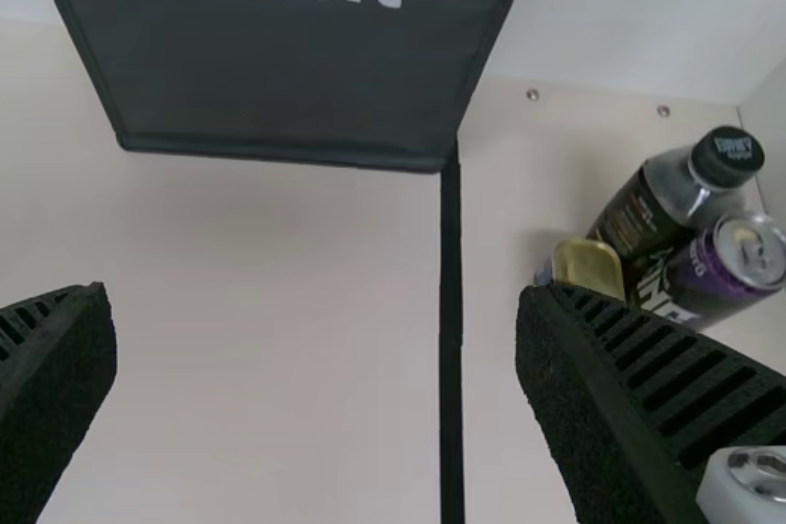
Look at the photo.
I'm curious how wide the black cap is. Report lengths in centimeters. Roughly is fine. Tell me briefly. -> 4 cm, roughly.
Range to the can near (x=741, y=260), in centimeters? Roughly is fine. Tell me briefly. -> 36 cm.
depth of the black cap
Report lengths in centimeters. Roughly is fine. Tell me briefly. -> Close to 38 cm.
